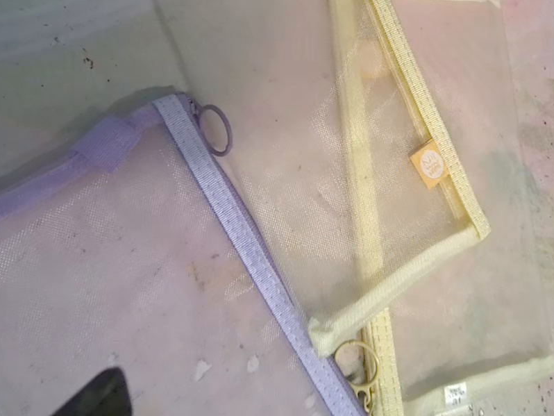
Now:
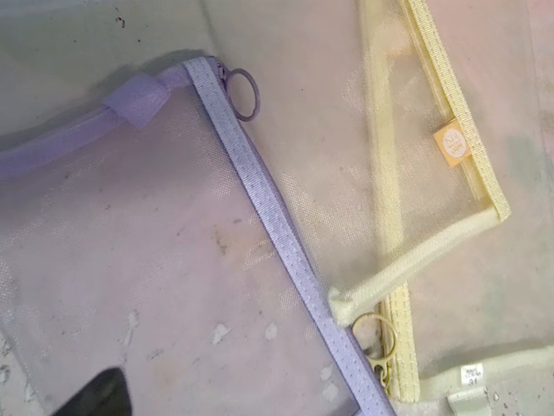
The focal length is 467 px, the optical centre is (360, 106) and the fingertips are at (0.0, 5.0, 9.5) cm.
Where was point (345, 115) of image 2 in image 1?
[320, 141]
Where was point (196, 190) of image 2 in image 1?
[171, 228]
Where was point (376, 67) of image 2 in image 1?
[351, 91]
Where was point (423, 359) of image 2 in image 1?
[407, 381]
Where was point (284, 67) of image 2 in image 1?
[257, 97]
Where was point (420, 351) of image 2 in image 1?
[403, 374]
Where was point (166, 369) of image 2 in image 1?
[148, 410]
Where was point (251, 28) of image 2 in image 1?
[222, 60]
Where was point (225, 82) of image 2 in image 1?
[198, 118]
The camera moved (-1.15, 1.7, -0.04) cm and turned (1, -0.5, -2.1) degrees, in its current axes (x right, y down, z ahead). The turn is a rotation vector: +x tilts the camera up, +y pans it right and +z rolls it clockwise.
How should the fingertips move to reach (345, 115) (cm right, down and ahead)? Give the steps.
Same point in image 1: (320, 141)
Lens distortion: small
Without the rotation = (320, 141) rotated by (-1, 0.5, 2.1) degrees = (323, 148)
Parallax in y = 148 - 115 = 33 px
Pixels from centre = 148 - 106 = 42 px
Depth = (focal length * move down - pixels from centre * move ahead) / parallax = (467 * 1.7 - 42 * (-0.04)) / 33 = (793.9 - (-1.68)) / 33 = 795.58 / 33 = 24.1 cm
Right of the camera = (x - centre x) * depth / focal length = (345 - 360) * 24.1 / 467 = -0.8 cm
Down from the camera = (y - centre y) * depth / focal length = (115 - 106) * 24.1 / 467 = 0.5 cm
Offset = (right, down, depth) - fingertips = (-0.8, 0.5, 24.1) - (0.0, 5.0, 9.5) = (-0.8, -4.5, 14.6) cm
If I closed now, would that point be between the fingertips? no
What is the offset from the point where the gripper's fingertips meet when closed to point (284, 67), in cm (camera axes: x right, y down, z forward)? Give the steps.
Same point in image 1: (257, 97)
Lens distortion: small
Without the rotation = (257, 97) rotated by (-1, 0.5, 2.1) degrees = (262, 101)
Parallax in y = 101 - 67 = 34 px
Pixels from centre = 101 - 106 = -5 px
Depth = (focal length * move down - pixels from centre * move ahead) / parallax = (467 * 1.7 - (-5) * (-0.04)) / 34 = (793.9 - 0.2) / 34 = 793.7 / 34 = 23.3 cm
Right of the camera ≈ -3.8 cm
Down from the camera ≈ -1.8 cm
Offset = (right, down, depth) - fingertips = (-3.8, -1.8, 23.3) - (0.0, 5.0, 9.5) = (-3.8, -6.8, 13.8) cm
If I closed now, would that point be between the fingertips? no
